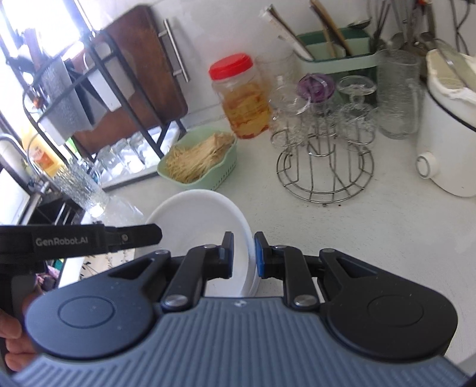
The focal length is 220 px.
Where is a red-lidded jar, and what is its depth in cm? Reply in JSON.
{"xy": [237, 84], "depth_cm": 39.6}
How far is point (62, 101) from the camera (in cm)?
33.3
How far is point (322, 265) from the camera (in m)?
0.082
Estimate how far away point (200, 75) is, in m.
0.469
